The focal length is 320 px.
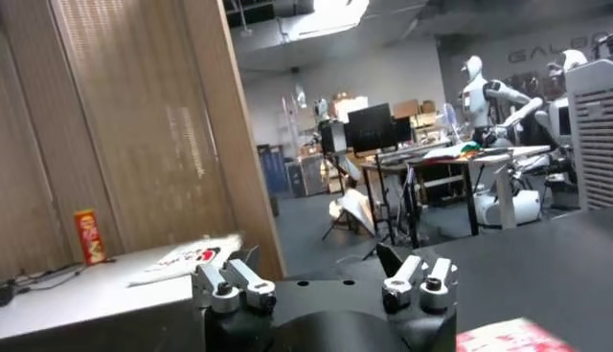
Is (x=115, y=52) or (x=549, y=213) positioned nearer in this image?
(x=115, y=52)

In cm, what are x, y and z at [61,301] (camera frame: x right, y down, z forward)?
(-67.1, 34.2, 85.4)

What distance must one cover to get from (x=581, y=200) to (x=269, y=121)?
6.187 meters

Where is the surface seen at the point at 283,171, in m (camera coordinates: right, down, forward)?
(-0.523, -0.122, 7.251)

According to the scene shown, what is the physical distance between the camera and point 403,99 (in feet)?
22.191

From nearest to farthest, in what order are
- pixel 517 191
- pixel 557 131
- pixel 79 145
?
pixel 79 145 → pixel 557 131 → pixel 517 191

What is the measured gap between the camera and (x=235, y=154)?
4.089 feet

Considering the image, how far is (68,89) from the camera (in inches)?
51.22

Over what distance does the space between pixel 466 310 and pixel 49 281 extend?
50.98 inches

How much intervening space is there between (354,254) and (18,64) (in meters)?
2.616

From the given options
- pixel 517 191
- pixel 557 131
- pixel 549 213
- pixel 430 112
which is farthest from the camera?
pixel 430 112

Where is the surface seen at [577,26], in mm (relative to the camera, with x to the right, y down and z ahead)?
(5256, -2928, 6073)

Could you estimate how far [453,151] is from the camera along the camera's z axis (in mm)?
1938

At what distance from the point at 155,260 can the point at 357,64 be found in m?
6.555

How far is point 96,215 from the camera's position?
1359 mm

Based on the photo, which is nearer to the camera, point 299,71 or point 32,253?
point 32,253

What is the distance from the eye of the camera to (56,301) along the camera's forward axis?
864 mm

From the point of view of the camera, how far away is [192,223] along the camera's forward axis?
146.7 centimetres

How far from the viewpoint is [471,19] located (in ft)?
21.617

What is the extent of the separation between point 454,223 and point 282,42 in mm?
4938

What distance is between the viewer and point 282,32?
615.8 cm

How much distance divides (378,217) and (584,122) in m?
2.353

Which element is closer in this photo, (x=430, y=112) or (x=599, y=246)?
(x=599, y=246)
